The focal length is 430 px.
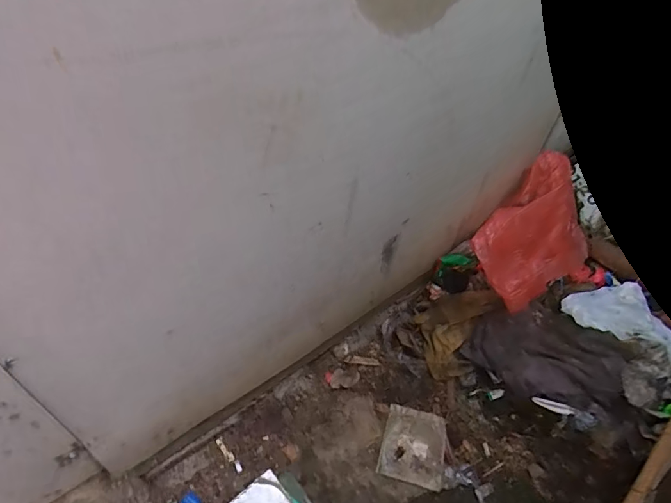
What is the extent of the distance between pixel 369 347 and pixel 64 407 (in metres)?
0.702

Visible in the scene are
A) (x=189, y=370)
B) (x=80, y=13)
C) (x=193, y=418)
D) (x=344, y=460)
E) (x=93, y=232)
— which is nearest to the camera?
(x=80, y=13)

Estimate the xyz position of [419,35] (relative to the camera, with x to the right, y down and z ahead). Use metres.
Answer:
(0.112, -0.289, 0.581)

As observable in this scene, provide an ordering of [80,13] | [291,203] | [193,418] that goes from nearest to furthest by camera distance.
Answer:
[80,13] < [291,203] < [193,418]

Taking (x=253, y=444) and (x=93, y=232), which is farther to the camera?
(x=253, y=444)

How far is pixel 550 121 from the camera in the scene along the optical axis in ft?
3.485

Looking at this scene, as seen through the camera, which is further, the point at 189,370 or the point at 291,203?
the point at 189,370

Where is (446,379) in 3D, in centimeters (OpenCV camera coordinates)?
(27.6, 31.9, 108.0)

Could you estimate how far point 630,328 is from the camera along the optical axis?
1.035 m

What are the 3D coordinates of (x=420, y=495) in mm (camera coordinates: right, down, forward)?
(184, 528, 942)

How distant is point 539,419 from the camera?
1007mm

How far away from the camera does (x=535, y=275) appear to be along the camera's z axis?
3.351 feet

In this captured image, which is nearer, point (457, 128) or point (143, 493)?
point (457, 128)

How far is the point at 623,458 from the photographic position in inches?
37.08

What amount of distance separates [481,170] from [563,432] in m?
0.626

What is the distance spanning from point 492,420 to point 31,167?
1.020m

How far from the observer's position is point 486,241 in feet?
3.346

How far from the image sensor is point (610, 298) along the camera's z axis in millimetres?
1079

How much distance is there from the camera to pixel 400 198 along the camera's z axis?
82.3 centimetres

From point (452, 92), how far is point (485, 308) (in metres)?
0.609

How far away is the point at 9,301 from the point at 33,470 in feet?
1.101

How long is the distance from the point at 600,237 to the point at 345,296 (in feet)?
2.521

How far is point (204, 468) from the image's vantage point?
95.3 centimetres
